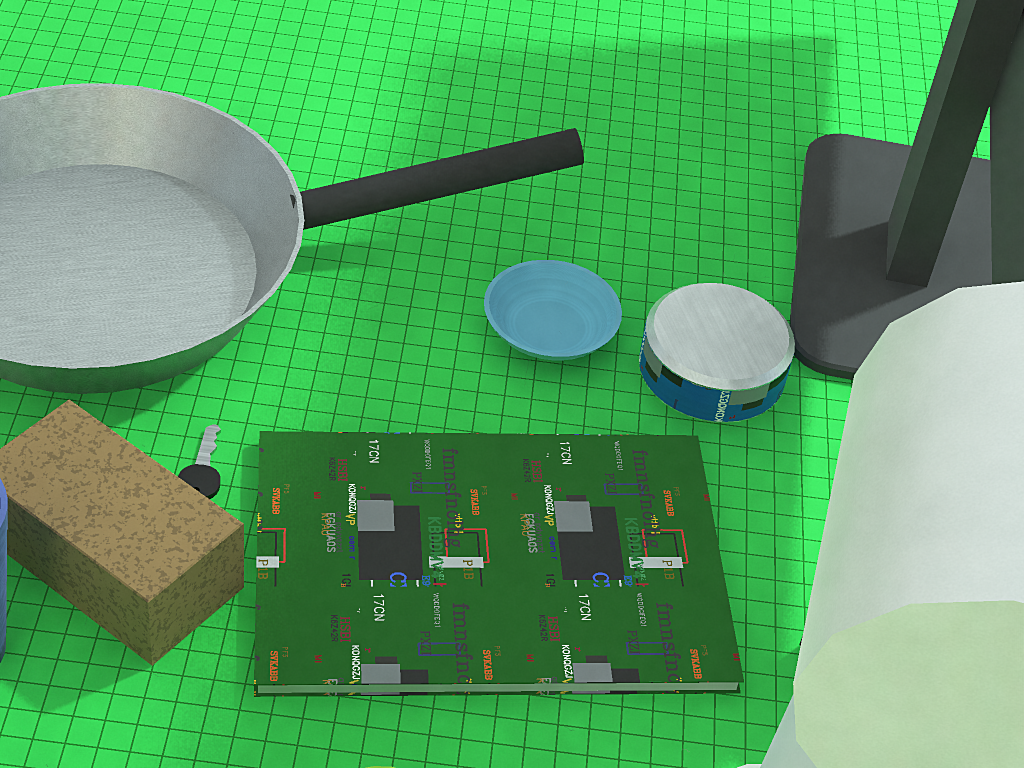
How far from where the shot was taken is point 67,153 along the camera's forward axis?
1.17m

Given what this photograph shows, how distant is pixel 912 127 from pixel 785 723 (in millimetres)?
803

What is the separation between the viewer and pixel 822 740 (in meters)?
0.47

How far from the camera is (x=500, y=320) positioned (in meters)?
1.11

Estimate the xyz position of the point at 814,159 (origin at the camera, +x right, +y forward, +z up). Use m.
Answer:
(0.194, 1.239, 0.144)

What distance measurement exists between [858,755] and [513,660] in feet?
1.59

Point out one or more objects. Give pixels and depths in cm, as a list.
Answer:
- book [488, 566]: 98.3 cm
- box [117, 532]: 92.3 cm

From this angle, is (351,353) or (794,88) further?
(794,88)

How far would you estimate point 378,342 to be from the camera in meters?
1.10

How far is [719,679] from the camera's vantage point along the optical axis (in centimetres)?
94.8

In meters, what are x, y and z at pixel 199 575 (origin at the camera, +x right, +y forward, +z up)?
(-0.150, 0.925, -0.092)

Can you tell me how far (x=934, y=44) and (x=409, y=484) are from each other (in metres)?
0.57

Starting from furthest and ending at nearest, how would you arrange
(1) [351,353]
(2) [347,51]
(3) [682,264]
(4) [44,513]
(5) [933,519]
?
(2) [347,51] > (3) [682,264] > (1) [351,353] > (4) [44,513] > (5) [933,519]

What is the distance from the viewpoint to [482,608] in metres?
0.96

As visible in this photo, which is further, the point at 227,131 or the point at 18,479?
the point at 227,131

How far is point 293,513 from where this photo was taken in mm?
995

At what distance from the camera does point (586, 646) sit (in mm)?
954

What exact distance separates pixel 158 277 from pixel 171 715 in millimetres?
299
